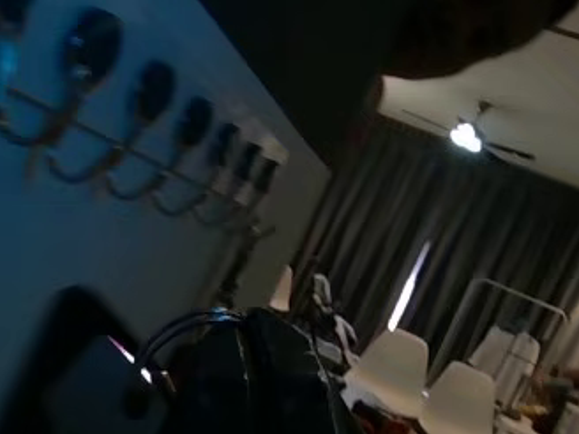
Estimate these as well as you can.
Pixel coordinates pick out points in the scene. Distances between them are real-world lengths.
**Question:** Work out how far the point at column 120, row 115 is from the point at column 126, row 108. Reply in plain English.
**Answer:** Between the point at column 120, row 115 and the point at column 126, row 108, the distance is 0.3 cm.

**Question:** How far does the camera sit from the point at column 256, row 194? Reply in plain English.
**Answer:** The scene depth at the point at column 256, row 194 is 38.4 cm.

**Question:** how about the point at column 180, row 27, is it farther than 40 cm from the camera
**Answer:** No.

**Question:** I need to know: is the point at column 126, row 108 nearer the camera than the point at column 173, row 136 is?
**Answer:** Yes.

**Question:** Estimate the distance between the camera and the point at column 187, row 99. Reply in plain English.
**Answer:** The camera is separated from the point at column 187, row 99 by 25.1 cm.

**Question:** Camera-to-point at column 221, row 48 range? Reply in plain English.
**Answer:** The point at column 221, row 48 sits 26.5 cm from the camera.

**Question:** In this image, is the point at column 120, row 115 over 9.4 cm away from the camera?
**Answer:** Yes.

